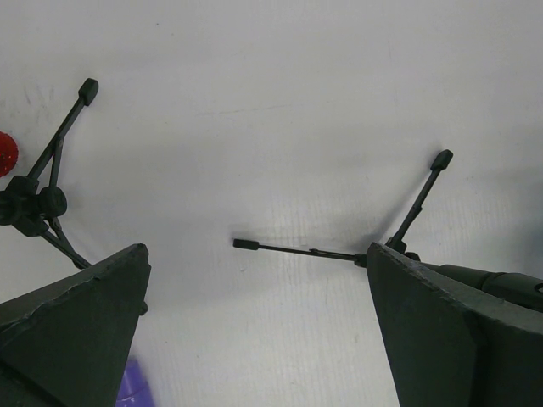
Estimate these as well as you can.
distance the surface at column 4, row 56 to the surface at column 269, row 59 (cm): 22.7
proximity winner the surface at column 448, row 60 vs the surface at column 461, row 329: surface at column 461, row 329
the surface at column 523, row 369 to the surface at column 461, row 329 straight line (cm): 1.9
the surface at column 4, row 56 depth (from camera) (cm): 30.6
lens-to-surface at column 511, row 85 distance (cm): 36.3
the surface at column 346, row 119 distance from lens (cm): 34.0
